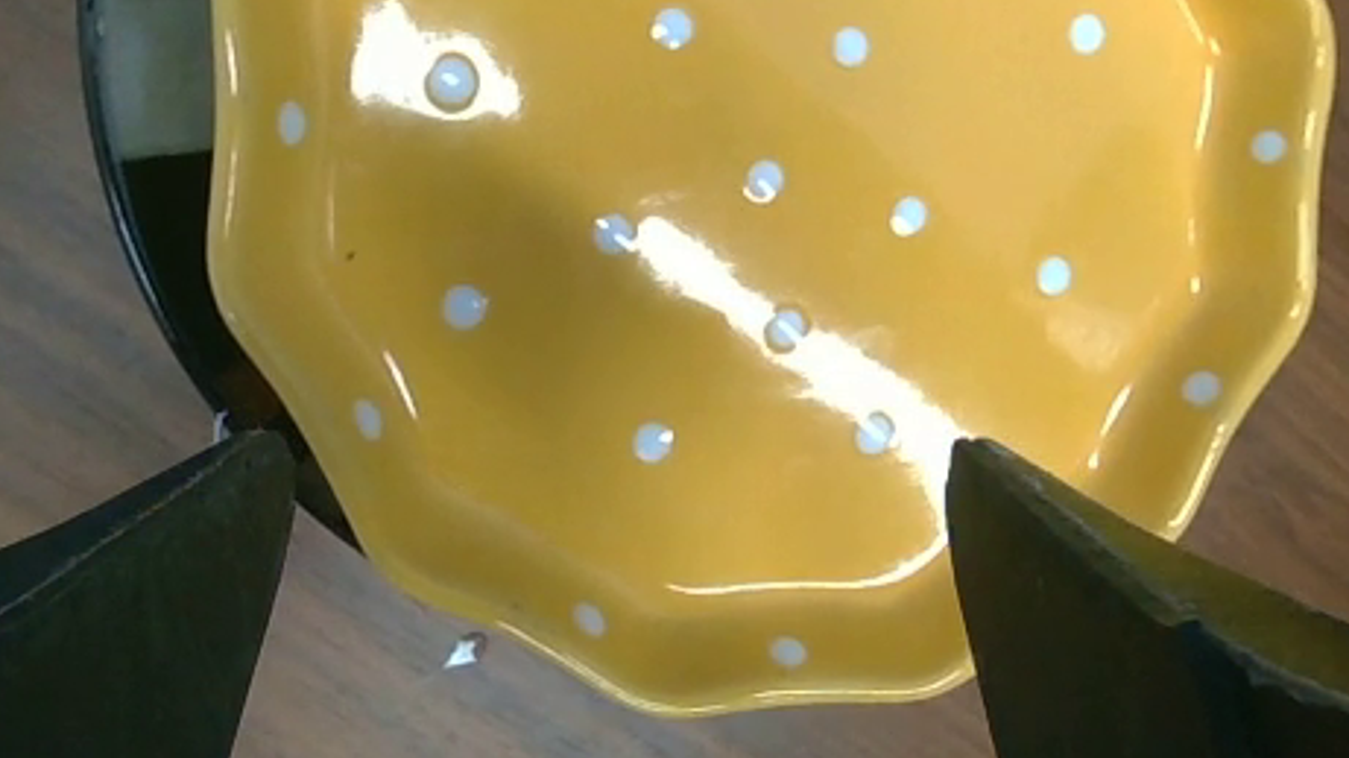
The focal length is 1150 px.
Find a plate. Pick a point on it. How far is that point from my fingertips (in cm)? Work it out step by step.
Where the fingertips would meet: at (616, 464), depth ~ 14.8 cm
Plate: at (773, 24), depth ~ 19.7 cm
Forward = object depth - fingertip depth = 19.7 - 14.8 = 4.9 cm
Right of the fingertips ~ 2.4 cm
Down from the fingertips ~ -6.8 cm
Total distance = sqrt(forward**2 + right**2 + down**2) = sqrt(4.9**2 + 2.4**2 + (-6.8)**2) = 8.7 cm
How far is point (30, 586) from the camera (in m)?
0.092
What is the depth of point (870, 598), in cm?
20.8
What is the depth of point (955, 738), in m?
0.289
